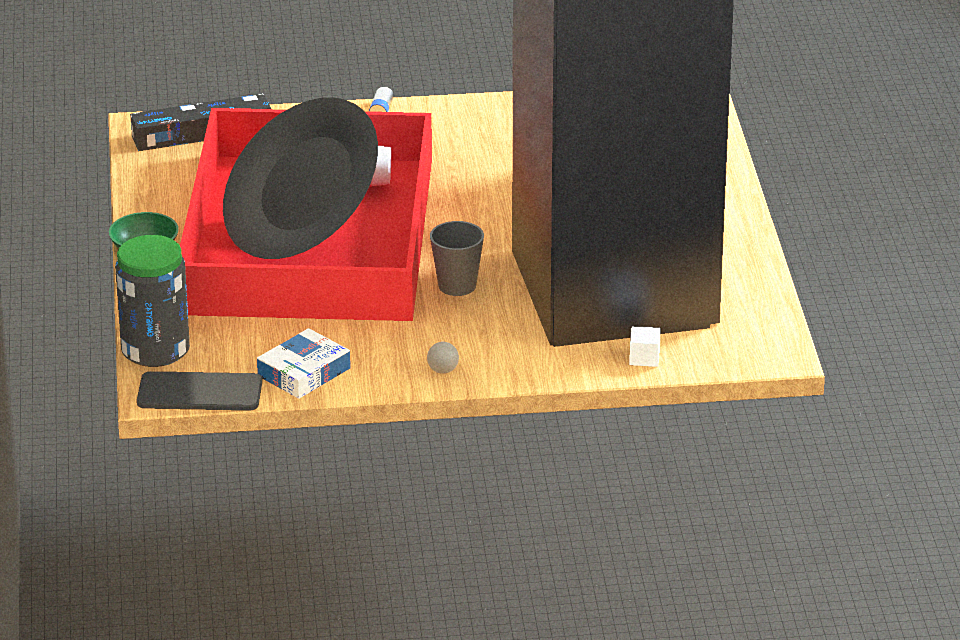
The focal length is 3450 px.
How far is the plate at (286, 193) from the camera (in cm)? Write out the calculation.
Actual span ≈ 24.0 cm
Endpoints: (240, 248), (360, 108)
Apparent span = sqrt((360 - 240)^2 + (248 - 108)^2) = 184 px
Depth = focal length * actual span / apparent span = 3450 * 24.0 / 184 = 450.0 cm
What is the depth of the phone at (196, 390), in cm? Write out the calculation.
Actual span ≈ 14.9 cm
Endpoints: (139, 389), (260, 392)
Apparent span = sqrt((260 - 139)^2 + (392 - 389)^2) = 121 px
Depth = focal length * actual span / apparent span = 3450 * 14.9 / 121 = 424.8 cm
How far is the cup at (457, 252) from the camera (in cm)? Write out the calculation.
Actual span ≈ 9.7 cm
Endpoints: (457, 221), (457, 295)
Apparent span = 295 - 221 = 74 px
Depth = focal length * actual span / apparent span = 3450 * 9.7 / 74 = 452.2 cm
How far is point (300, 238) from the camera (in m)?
4.440
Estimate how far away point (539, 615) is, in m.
4.950
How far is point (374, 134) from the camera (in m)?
4.447
